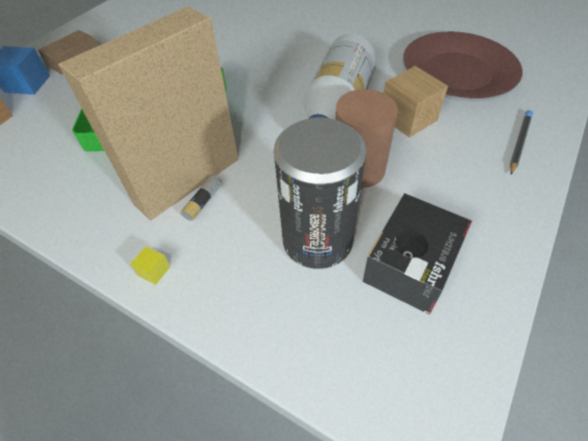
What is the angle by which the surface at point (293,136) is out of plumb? about 90°
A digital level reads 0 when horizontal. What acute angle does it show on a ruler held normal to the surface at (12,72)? about 0°
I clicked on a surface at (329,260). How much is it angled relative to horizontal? about 90°
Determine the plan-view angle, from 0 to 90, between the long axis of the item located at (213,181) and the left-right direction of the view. about 63°
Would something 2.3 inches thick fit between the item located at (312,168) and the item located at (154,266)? yes
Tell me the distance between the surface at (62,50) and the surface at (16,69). about 2.7 inches
